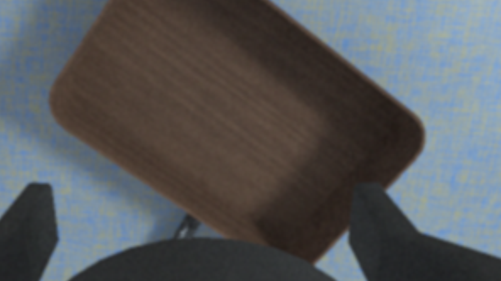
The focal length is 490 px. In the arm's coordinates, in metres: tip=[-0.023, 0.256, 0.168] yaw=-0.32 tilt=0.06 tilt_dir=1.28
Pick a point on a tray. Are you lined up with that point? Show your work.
Tray: pixel (231, 104)
Where the gripper would land: (202, 91)
Gap right in the image ≈ 0.019 m
Gap up in the image ≈ -0.009 m
Image right, in the arm's axes = (cos(yaw), sin(yaw)) = (cos(-0.32), sin(-0.32)) = (0.949, -0.315)
Image up, in the arm's axes = (-sin(yaw), cos(yaw)) = (0.315, 0.949)
Move = gap right · image right + gap up · image up = 0.019 · (0.949, -0.315) + (-0.009) · (0.315, 0.949) = (0.015, -0.015) m
Goal = tip + move = (-0.023, 0.256) + (0.015, -0.015) = (-0.008, 0.241) m
Distance to move = √(0.015² + (-0.015)²) = 0.021 m
Lined up (within 0.02 m)? 0.021 ≥ 0.02, so no
